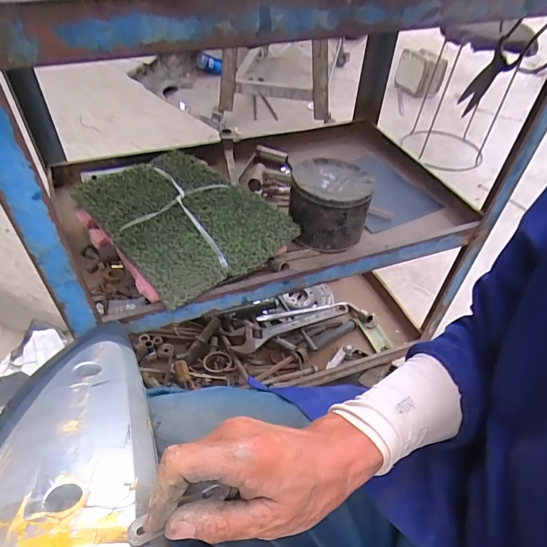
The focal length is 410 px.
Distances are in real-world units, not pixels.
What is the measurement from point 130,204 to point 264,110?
5.502 feet

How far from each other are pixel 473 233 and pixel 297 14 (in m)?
0.47

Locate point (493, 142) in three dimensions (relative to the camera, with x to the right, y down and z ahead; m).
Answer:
(1.086, -0.615, 2.175)

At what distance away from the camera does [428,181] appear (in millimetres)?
819

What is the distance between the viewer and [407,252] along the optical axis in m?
0.65

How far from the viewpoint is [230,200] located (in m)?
0.66

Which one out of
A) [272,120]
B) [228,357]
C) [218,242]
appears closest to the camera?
[218,242]

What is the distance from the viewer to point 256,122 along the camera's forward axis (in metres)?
2.22

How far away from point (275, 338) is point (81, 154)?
1012mm

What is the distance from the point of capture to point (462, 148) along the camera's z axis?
2109 mm

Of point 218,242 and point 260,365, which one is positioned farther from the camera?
point 260,365

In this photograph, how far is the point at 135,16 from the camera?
320mm

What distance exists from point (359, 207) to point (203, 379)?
449 millimetres

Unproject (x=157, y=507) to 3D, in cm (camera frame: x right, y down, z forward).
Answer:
(-6.7, 13.5, 21.1)

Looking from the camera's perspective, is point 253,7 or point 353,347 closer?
point 253,7

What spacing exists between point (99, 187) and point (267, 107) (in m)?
1.63

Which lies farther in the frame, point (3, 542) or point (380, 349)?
point (380, 349)

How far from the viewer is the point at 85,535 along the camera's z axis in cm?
21.2

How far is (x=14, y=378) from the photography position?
2.907 feet

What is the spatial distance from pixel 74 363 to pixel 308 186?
0.42m

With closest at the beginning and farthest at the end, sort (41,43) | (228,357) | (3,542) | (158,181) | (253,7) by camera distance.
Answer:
(3,542) → (41,43) → (253,7) → (158,181) → (228,357)

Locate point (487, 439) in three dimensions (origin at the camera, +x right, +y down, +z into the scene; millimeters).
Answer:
(170, 134, 305)

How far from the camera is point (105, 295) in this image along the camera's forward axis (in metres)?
0.56
